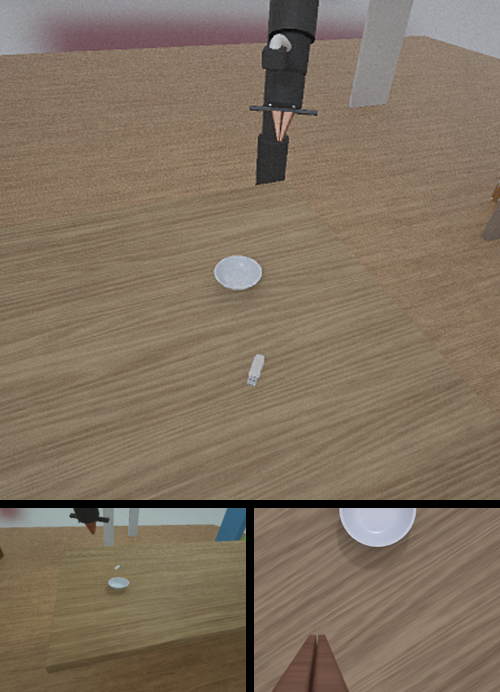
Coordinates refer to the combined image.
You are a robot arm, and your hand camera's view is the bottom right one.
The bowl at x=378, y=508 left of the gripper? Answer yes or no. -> no
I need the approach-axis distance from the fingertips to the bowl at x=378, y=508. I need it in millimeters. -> 236mm
